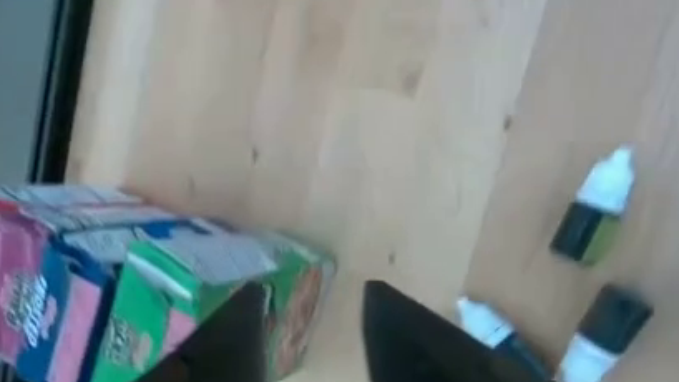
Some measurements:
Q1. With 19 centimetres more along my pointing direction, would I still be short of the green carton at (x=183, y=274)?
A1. no

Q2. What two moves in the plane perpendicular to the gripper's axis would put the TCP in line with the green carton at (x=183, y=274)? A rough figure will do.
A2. Shift 4 centimetres to the left and 4 centimetres down.

